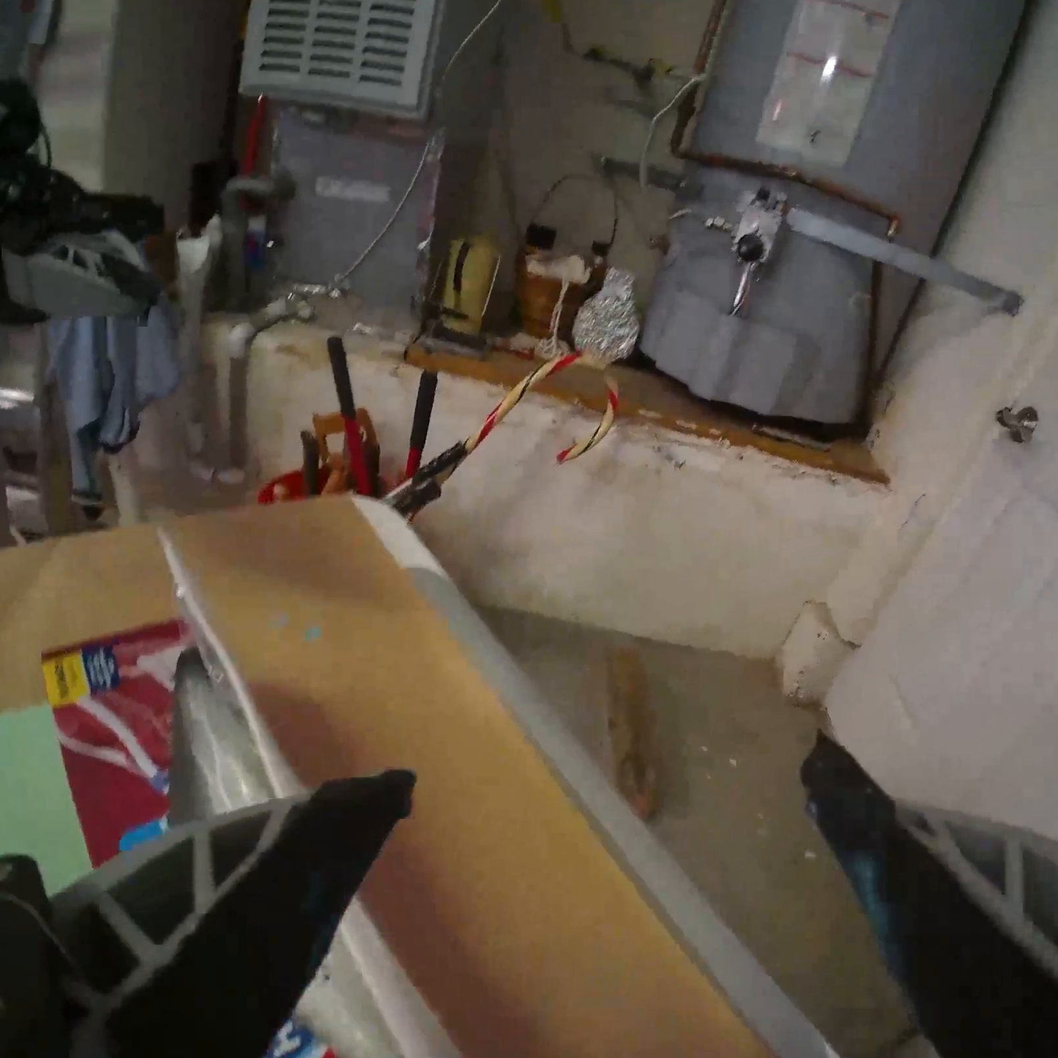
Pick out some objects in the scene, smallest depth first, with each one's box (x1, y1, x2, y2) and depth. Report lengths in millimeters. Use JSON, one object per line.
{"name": "blue cloth", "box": [46, 298, 182, 494], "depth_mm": 966}
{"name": "red handled tool", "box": [327, 336, 377, 497], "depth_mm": 1276}
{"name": "yellow container", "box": [441, 236, 500, 335], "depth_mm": 1375}
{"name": "crumpled foil ball", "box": [572, 268, 641, 363], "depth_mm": 1564}

